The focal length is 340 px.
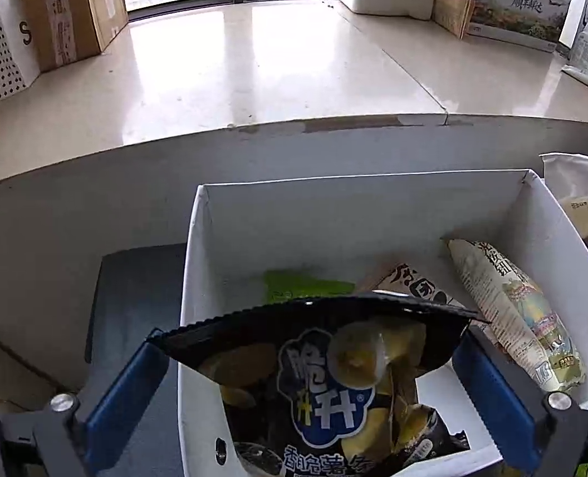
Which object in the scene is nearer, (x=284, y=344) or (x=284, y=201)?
(x=284, y=344)

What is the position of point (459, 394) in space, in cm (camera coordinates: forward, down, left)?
(24.2, 13.3, -13.6)

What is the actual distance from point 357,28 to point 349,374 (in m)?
0.535

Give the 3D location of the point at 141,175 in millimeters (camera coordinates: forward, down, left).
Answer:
(283, -55, 138)

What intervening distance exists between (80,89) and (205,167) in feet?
0.813

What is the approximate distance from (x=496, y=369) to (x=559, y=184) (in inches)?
11.73

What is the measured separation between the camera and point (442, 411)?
0.768 ft

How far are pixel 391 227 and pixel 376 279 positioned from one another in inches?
1.98

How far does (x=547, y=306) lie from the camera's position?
0.213 metres

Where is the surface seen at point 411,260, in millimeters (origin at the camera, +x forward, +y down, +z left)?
(312, 21, -112)

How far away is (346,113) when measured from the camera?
0.284 meters

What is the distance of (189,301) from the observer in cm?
18.5

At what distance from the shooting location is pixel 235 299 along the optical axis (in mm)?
300

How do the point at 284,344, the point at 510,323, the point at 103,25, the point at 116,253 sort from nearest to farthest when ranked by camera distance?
the point at 284,344, the point at 510,323, the point at 116,253, the point at 103,25

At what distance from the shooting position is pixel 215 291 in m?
0.264

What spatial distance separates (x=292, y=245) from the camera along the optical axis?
0.938ft

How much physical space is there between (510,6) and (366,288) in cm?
62.7

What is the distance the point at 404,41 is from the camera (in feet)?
1.417

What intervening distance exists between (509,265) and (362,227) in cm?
13.5

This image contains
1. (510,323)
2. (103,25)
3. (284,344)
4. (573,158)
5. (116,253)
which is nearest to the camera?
(284,344)

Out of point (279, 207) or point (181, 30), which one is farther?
point (181, 30)

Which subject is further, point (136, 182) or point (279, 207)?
point (136, 182)

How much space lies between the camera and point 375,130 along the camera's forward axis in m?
0.293
